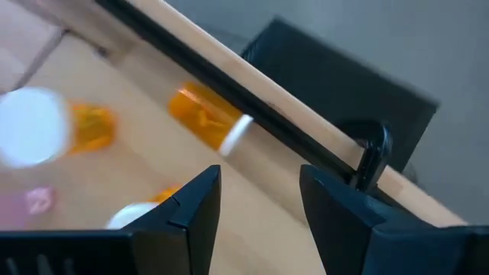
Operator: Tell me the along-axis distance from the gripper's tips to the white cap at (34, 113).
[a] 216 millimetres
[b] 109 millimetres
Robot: b
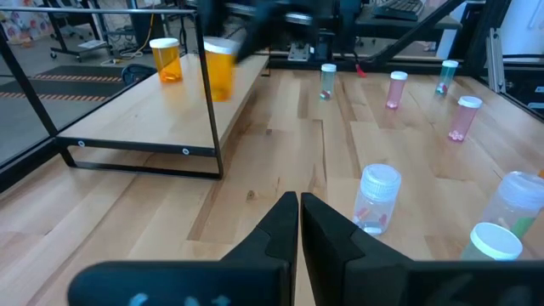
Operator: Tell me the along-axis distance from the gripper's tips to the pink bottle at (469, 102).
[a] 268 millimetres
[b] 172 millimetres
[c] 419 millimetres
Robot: a
